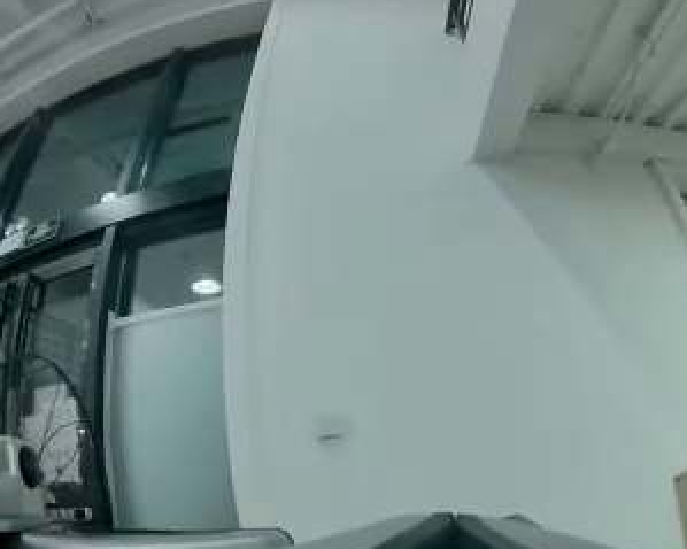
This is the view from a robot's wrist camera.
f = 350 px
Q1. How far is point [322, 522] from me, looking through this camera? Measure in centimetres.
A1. 102 centimeters

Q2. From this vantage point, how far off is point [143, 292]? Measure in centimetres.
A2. 210 centimeters

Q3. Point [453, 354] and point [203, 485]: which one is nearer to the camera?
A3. Point [453, 354]

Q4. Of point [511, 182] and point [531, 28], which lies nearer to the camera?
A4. Point [531, 28]

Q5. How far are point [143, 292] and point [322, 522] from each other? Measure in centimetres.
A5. 170 centimeters

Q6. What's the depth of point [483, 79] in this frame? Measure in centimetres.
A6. 134 centimeters

